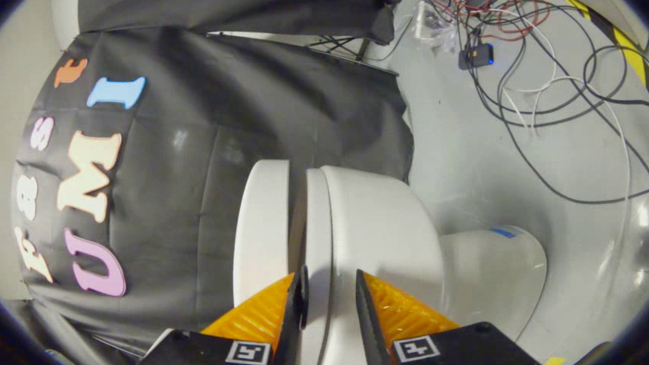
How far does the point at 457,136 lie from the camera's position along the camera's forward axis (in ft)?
1.802

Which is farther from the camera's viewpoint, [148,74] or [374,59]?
[374,59]

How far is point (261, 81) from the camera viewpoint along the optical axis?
0.768m

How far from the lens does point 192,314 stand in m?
0.637

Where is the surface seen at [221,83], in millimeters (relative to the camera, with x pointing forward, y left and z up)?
(750, 357, 389)

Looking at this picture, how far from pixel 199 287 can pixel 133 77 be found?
883 mm

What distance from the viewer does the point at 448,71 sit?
55.7 cm

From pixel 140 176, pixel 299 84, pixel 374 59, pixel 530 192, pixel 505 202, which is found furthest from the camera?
pixel 374 59

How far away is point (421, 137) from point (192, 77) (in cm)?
80.4

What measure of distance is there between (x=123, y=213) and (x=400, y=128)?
3.267 ft

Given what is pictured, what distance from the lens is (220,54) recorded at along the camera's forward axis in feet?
2.447

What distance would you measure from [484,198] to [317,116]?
1.899ft

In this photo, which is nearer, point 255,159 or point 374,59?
point 255,159

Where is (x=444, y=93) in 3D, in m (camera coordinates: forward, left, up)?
(0.587, -0.326, 0.278)

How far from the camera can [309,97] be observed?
80.3 centimetres

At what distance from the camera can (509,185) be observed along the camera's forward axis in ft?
1.271

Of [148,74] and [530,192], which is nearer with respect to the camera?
[530,192]

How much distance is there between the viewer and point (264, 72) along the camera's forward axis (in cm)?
76.9

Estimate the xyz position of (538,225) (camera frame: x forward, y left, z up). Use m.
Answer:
(0.312, -0.370, -0.088)

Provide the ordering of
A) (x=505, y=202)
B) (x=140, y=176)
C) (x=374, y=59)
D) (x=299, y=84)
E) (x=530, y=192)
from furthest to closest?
(x=374, y=59), (x=299, y=84), (x=140, y=176), (x=505, y=202), (x=530, y=192)

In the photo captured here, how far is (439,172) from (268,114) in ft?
1.842

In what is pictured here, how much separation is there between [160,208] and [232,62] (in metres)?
0.618

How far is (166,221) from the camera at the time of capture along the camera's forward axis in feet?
2.148
